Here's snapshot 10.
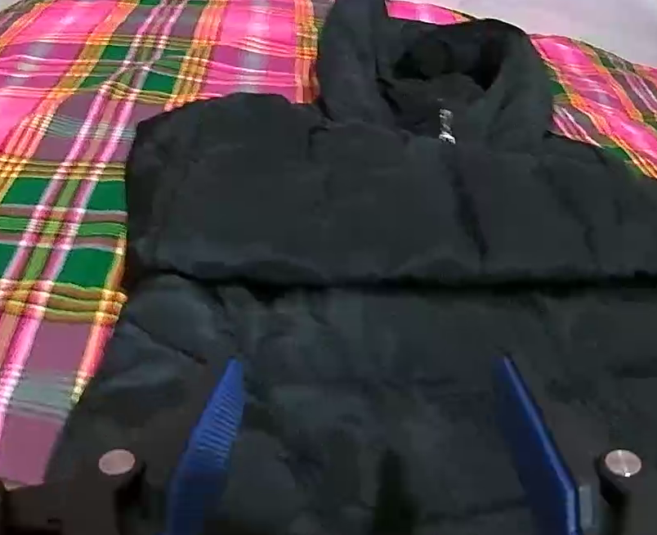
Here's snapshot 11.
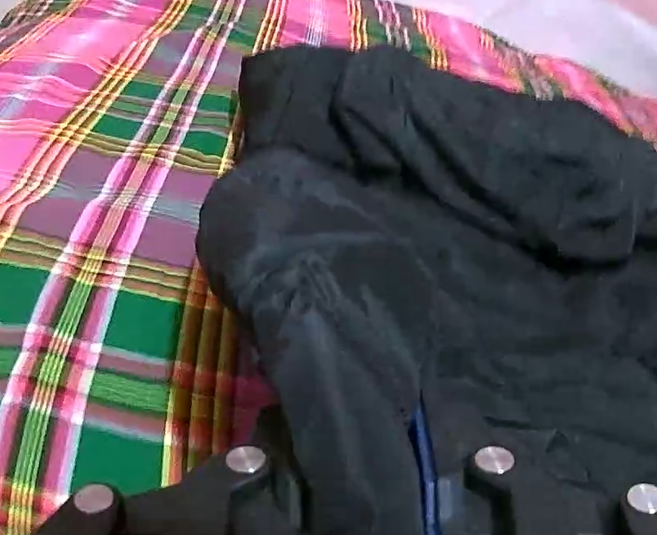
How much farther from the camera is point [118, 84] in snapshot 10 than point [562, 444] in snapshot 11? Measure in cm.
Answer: 26.4cm
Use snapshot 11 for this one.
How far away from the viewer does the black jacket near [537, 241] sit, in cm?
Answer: Around 31.8cm
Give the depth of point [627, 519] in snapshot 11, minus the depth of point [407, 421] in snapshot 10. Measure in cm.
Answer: -15.5cm
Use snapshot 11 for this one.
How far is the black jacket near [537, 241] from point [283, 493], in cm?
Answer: Around 28.4cm
